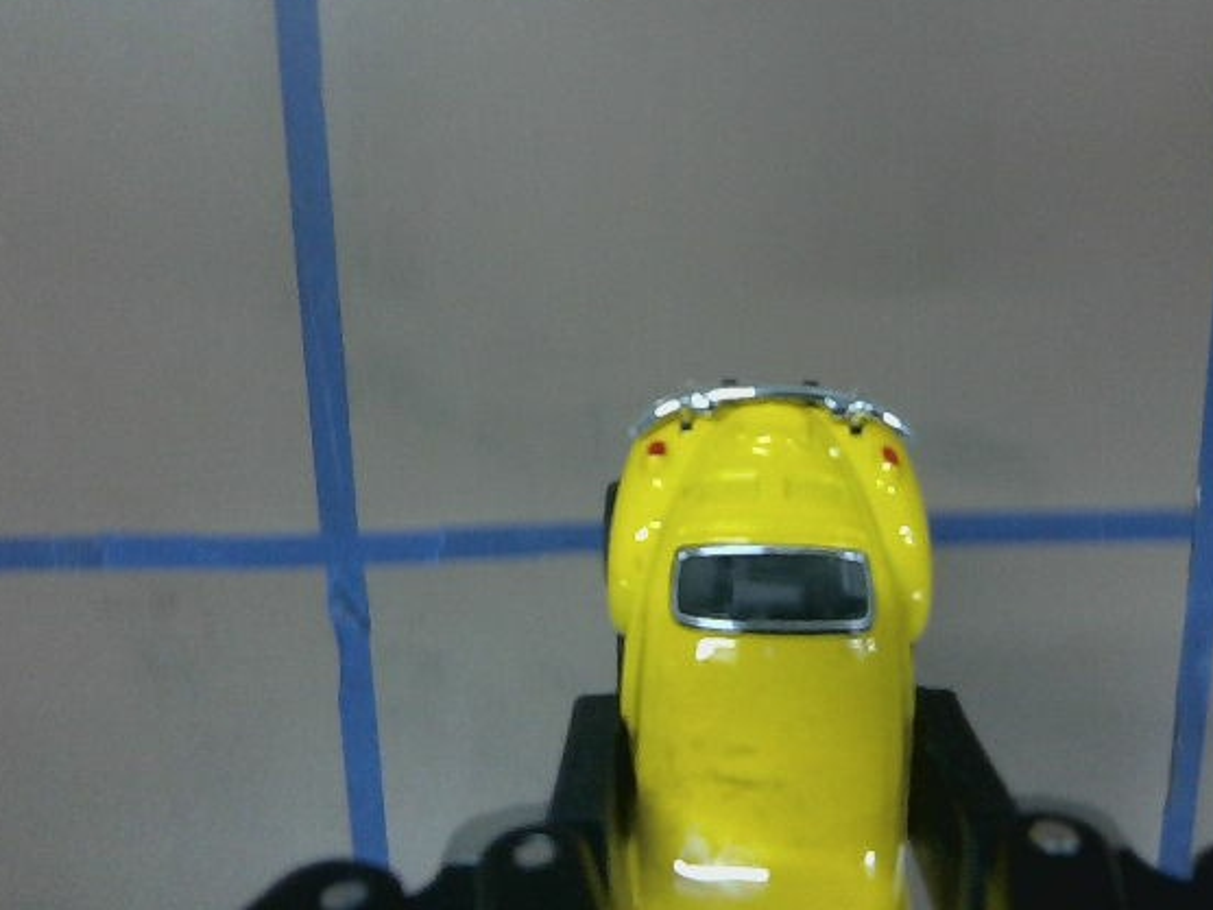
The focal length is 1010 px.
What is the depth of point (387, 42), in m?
0.245
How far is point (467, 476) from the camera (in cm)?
26.9
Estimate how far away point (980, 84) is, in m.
0.255
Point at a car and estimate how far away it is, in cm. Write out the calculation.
Pixel: (766, 548)
Opposite edges: (622, 647), (910, 647)
Size in pixels = 910 - 622 = 288 px
Real size: about 3.9 cm
Distance = focal length * real size / size in pixels = 1010 * 3.9 / 288 = 13.7 cm
